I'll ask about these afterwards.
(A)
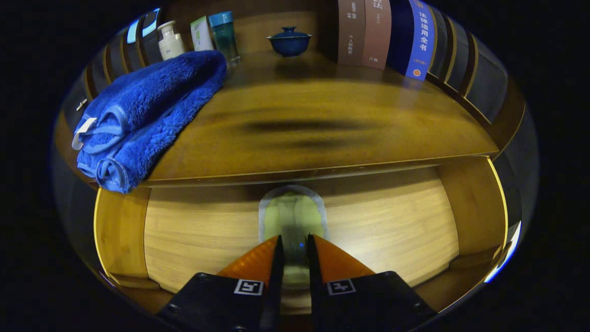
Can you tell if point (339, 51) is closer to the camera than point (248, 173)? No
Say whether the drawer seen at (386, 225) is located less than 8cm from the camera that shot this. No
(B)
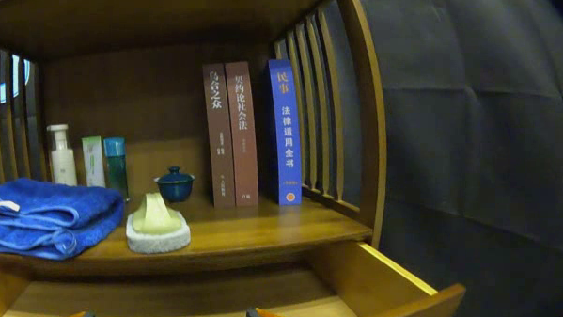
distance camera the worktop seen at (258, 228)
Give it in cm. 38.5
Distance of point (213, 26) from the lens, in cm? 51.4
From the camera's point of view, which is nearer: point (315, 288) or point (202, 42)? point (315, 288)
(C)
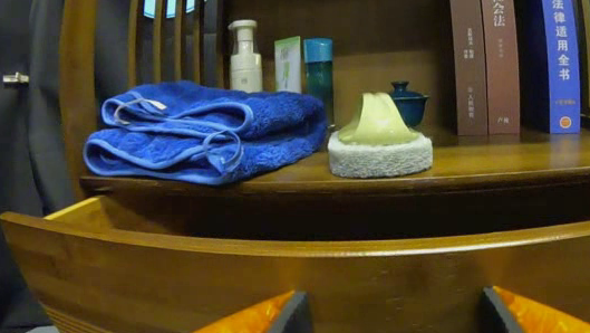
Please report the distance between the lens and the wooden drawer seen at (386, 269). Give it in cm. 13.7
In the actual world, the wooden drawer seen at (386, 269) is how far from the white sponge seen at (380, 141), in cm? 11.3
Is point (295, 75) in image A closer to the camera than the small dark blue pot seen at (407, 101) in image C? Yes
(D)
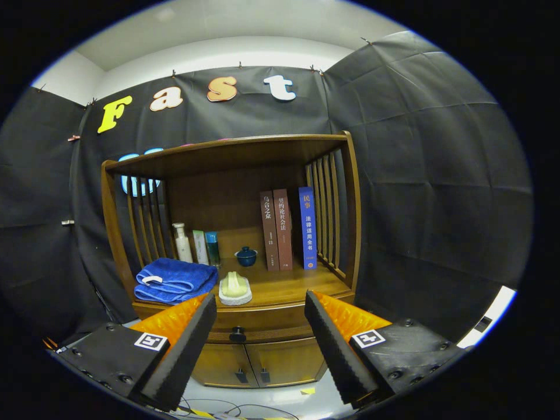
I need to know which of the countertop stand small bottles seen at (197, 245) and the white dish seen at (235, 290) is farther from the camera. countertop stand small bottles
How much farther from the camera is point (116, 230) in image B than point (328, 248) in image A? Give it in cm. 24.8
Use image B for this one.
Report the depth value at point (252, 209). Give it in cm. 47.7
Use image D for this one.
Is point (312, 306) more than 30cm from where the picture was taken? No
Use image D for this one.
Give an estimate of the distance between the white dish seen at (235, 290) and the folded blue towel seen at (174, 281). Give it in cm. 14.6
